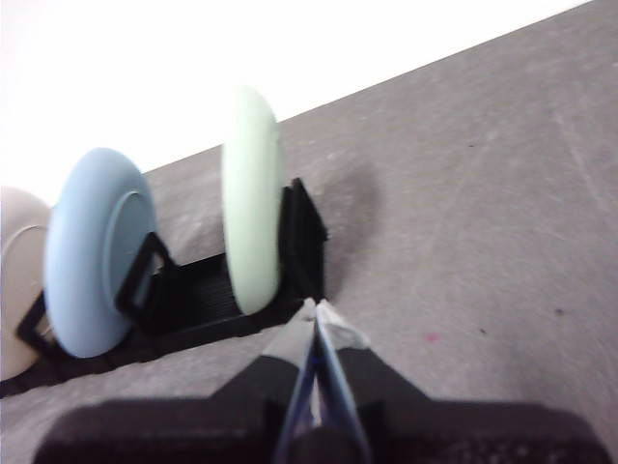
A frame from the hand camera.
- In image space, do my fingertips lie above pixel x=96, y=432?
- Yes.
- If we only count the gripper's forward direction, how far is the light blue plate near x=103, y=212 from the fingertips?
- Still 22.1 cm.
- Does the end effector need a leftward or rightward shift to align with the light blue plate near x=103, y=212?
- I'm going with left.
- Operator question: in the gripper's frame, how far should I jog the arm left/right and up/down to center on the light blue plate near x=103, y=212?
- It's 17.2 cm to the left and 4.2 cm down in the gripper's frame.
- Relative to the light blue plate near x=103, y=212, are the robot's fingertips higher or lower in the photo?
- In the photo, the robot's fingertips appear lower than the light blue plate near x=103, y=212.
